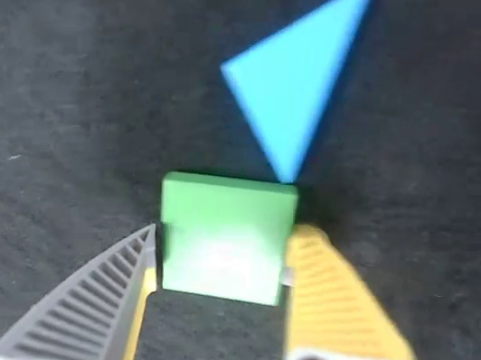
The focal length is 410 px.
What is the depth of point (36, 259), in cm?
14.7
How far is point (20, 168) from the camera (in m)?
0.134
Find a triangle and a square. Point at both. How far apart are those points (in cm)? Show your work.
Triangle: at (300, 82), depth ≈ 10.4 cm
Square: at (227, 235), depth ≈ 12.0 cm
Offset across the image ≈ 4.5 cm
Depth offset = 12.0 - 10.4 = 1.6 cm
Total distance = √(offset across the image² + depth offset²) = √(4.5² + 1.6²) = 4.8 cm
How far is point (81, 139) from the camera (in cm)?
12.4
